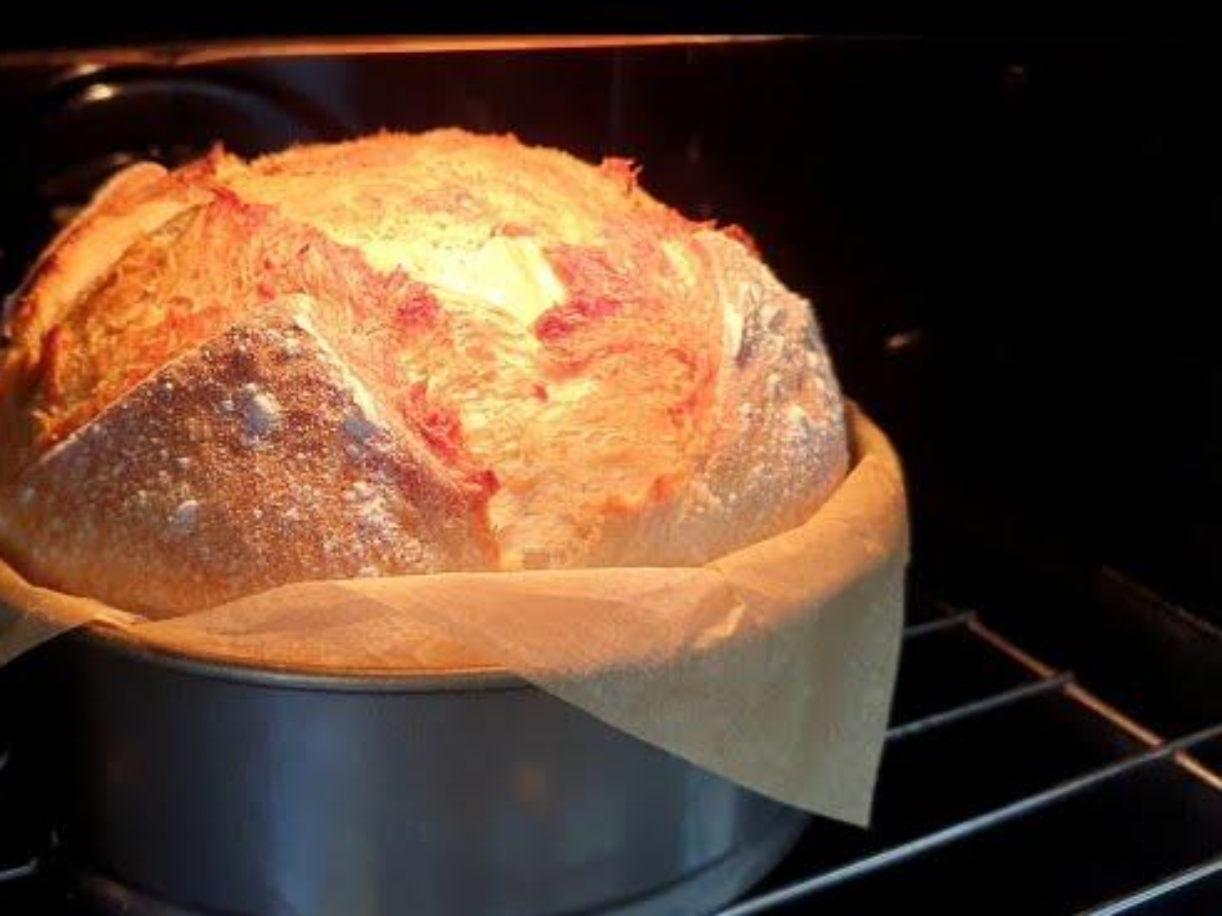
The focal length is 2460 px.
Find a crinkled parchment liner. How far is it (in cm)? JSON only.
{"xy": [563, 633], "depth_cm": 55.3}
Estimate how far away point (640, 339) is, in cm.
62.6
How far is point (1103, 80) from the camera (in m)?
0.685
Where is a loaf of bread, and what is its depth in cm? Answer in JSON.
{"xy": [389, 377], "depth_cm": 60.7}
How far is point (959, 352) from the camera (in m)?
0.776
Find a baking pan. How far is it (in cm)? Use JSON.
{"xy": [369, 800], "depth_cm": 56.9}
